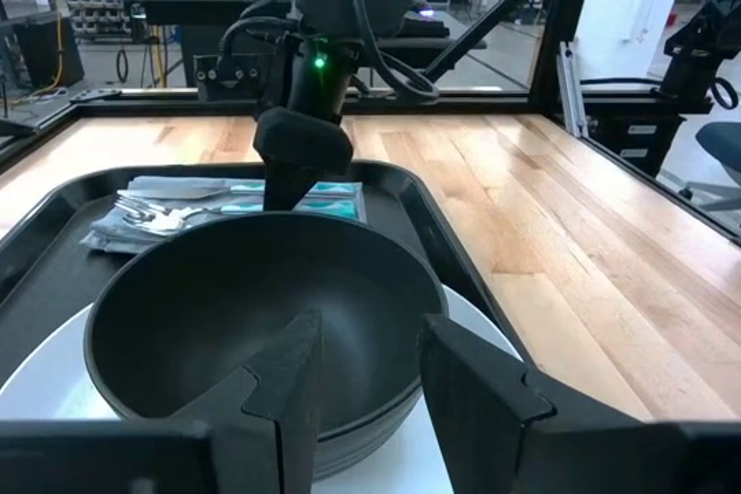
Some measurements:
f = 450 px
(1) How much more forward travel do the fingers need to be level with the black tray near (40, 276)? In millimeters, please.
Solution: 225 millimeters
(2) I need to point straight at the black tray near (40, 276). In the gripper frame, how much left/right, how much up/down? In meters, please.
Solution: left 0.242 meters; down 0.083 meters
